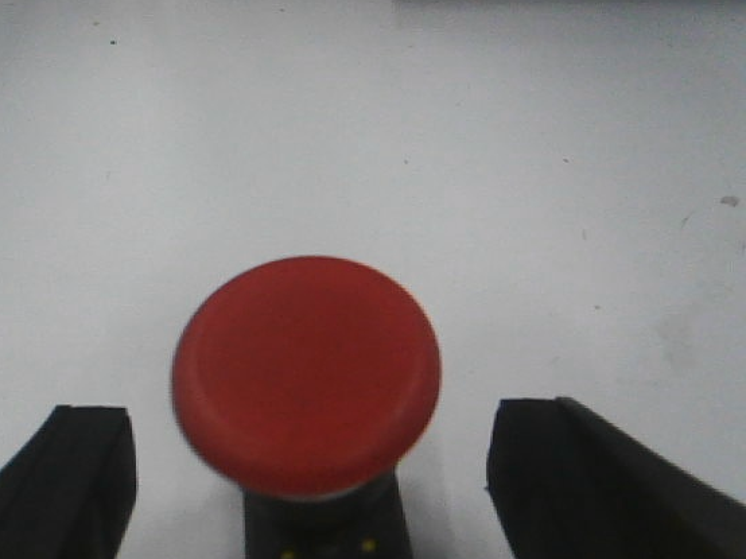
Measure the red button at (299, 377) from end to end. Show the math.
Actual size ≈ 3.7 cm
Edges: (173, 377), (439, 377)
Size in pixels = 439 − 173 = 266 px
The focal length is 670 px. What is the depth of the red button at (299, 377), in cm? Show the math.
Distance from the camera = focal length × actual size / size in pixels = 670 × 3.7 / 266 = 9.3 cm
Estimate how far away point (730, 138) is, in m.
0.24
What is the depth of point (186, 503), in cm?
15.2
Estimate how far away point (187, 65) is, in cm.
29.1
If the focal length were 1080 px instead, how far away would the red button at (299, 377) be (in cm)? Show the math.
Distance from the camera = focal length × actual size / size in pixels = 1080 × 3.7 / 266 = 15.0 cm
